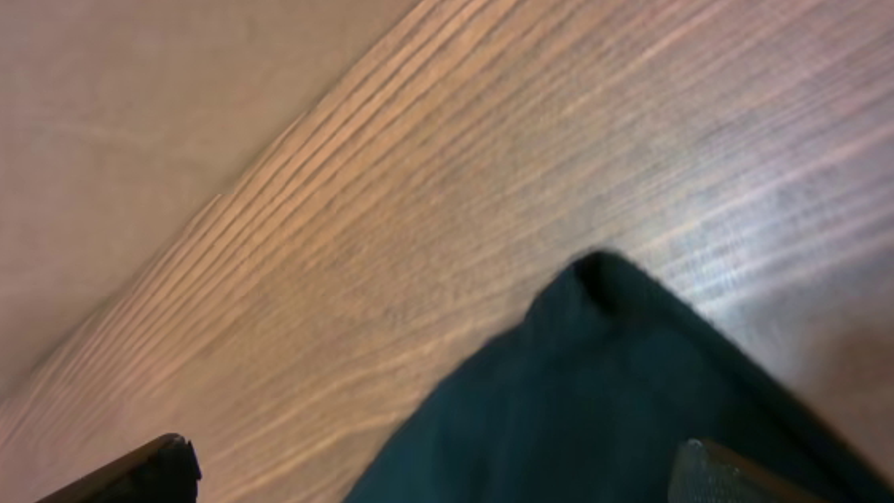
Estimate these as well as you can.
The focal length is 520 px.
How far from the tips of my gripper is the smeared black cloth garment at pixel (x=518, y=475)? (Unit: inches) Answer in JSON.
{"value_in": 3.7}

